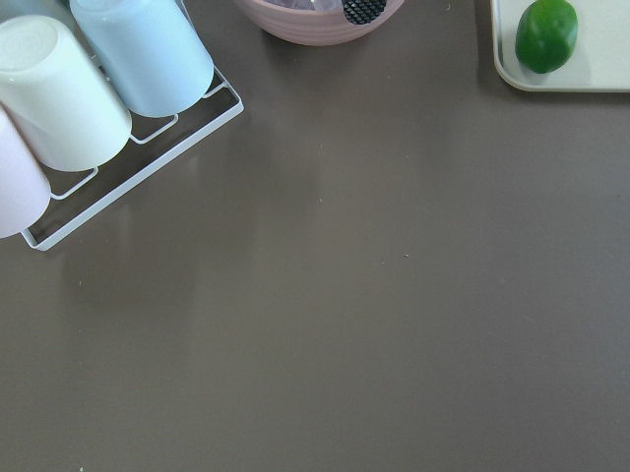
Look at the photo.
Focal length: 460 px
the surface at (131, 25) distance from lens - 11 inches.
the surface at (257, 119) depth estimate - 17 inches.
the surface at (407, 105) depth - 17 inches.
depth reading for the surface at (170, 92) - 13 inches.
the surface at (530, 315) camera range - 15 inches.
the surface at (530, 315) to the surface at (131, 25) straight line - 14 inches.
